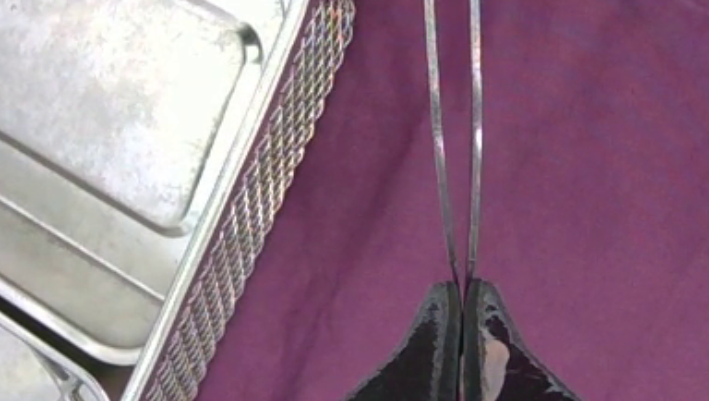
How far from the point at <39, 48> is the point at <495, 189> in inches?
~7.8 inches
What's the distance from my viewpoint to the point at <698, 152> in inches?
~10.2 inches
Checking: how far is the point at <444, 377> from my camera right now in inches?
~3.8 inches
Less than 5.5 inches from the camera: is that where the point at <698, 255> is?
No
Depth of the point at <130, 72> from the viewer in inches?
~13.2 inches
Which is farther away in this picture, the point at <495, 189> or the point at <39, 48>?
The point at <39, 48>
